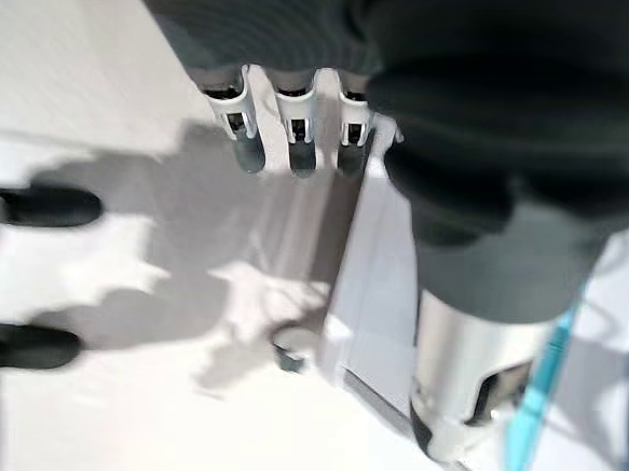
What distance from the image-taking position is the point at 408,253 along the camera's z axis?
20.87 inches

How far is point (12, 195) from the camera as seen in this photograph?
51.2 cm

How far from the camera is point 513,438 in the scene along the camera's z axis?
13.25 inches

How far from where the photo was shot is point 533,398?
0.33 meters

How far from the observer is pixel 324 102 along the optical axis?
779 mm

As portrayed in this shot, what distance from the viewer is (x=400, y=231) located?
1.829 ft
